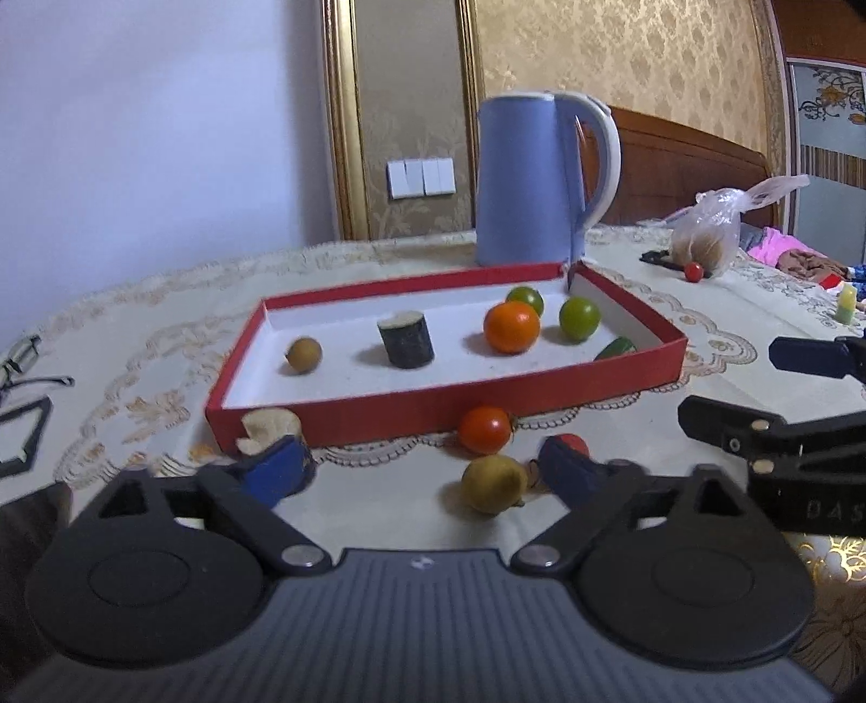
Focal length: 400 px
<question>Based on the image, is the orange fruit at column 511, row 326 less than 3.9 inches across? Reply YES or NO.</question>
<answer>YES</answer>
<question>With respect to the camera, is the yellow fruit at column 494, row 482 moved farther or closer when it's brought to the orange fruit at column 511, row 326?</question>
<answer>farther</answer>
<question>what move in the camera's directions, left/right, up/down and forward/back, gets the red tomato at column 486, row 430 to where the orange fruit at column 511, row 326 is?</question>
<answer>1.3 inches right, 2.2 inches up and 3.5 inches forward</answer>
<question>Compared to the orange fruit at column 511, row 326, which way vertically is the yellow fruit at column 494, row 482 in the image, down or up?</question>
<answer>down</answer>
